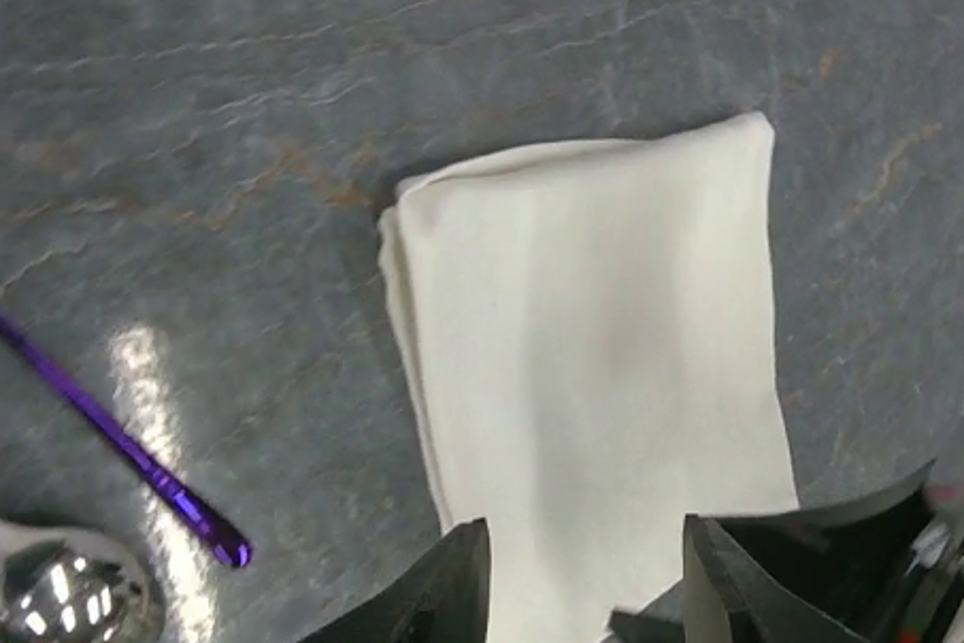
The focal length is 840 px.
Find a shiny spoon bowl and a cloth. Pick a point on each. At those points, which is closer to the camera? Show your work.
Shiny spoon bowl: pixel (62, 592), depth ≈ 24.8 cm
Cloth: pixel (584, 301), depth ≈ 40.4 cm
Depths: 24.8 < 40.4
Closer: shiny spoon bowl
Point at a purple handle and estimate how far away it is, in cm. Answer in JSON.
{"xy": [201, 518], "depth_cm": 28.5}
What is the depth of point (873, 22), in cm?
56.9
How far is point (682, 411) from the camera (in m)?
0.473
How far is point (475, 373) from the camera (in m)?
0.364
